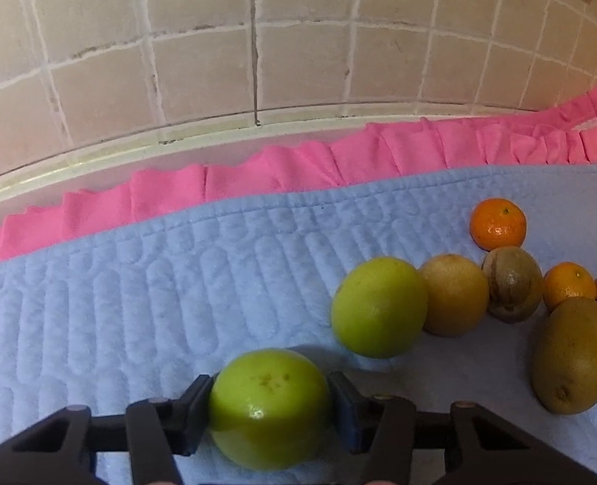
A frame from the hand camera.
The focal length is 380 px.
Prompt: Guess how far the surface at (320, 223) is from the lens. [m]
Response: The surface at (320, 223) sits about 0.238m away.

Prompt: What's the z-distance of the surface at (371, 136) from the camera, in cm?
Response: The depth is 29.0cm.

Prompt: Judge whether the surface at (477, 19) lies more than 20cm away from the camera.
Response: yes

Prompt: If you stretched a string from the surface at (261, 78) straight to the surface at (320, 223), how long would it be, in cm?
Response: 12.3cm

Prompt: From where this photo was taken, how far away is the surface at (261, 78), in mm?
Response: The surface at (261, 78) sits about 266mm away.

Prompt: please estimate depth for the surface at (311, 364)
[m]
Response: The surface at (311, 364) sits about 0.131m away.

